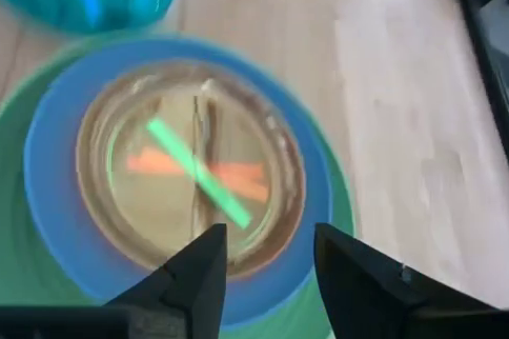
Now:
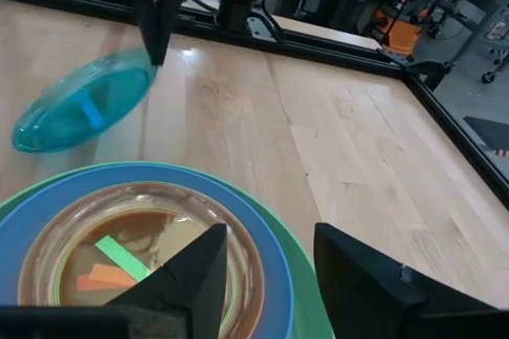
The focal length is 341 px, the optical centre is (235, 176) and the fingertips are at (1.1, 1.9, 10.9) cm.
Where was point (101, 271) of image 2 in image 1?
[151, 154]
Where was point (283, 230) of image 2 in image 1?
[325, 144]
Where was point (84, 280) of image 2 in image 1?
[135, 163]
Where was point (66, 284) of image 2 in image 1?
[119, 165]
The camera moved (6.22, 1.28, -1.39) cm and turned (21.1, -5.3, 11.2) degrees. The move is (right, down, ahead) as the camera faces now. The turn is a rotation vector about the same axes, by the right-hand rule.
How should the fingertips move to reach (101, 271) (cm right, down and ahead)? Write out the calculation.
Match in image 1: (151, 154)
Lens distortion: small
With the camera's turn undone = (151, 154) rotated by (-21.1, 5.3, -11.2) degrees = (190, 296)
Parallax in x = 190 − 101 = 89 px
Pixels from centre = 190 − 235 = -45 px
Depth = (focal length × move right − pixels from centre × move ahead) / parallax = (341 × 6.22 − (-45) × (-1.39)) / 89 = (2121.02 − 62.55) / 89 = 2058.47 / 89 = 23.1 cm
Right of the camera = (x − centre x) × depth / focal length = (101 − 235) × 23.1 / 341 = -9.1 cm
Down from the camera = (y − centre y) × depth / focal length = (271 − 176) × 23.1 / 341 = 6.4 cm
Offset = (right, down, depth) − fingertips = (-9.1, 6.4, 23.1) − (1.1, 1.9, 10.9) = (-10.2, 4.5, 12.2) cm
Between the fingers? no
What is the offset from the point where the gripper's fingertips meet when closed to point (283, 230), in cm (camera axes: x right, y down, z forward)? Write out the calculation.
Match in image 1: (325, 144)
Lens distortion: small
With the camera's turn undone = (325, 144) rotated by (-21.1, 5.3, -11.2) degrees = (367, 251)
Parallax in x = 367 − 283 = 84 px
Pixels from centre = 367 − 235 = 132 px
Depth = (focal length × move right − pixels from centre × move ahead) / parallax = (341 × 6.22 − 132 × (-1.39)) / 84 = (2121.02 − (-183.48)) / 84 = 2304.5 / 84 = 27.4 cm
Right of the camera = (x − centre x) × depth / focal length = (283 − 235) × 27.4 / 341 = 3.9 cm
Down from the camera = (y − centre y) × depth / focal length = (230 − 176) × 27.4 / 341 = 4.3 cm
Offset = (right, down, depth) − fingertips = (3.9, 4.3, 27.4) − (1.1, 1.9, 10.9) = (2.8, 2.4, 16.5) cm
Between the fingers? no
